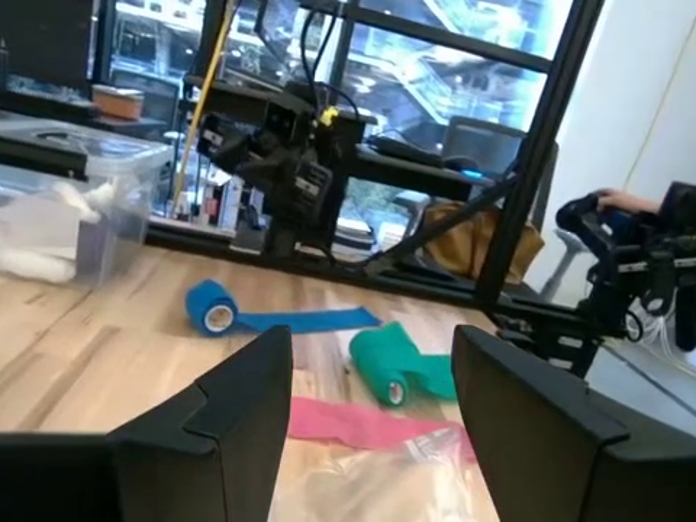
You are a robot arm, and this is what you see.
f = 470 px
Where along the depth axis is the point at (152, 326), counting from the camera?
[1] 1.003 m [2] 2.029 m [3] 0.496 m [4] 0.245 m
3
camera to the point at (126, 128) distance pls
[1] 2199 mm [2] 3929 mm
1
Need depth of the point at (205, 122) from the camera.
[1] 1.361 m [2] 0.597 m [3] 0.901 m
2
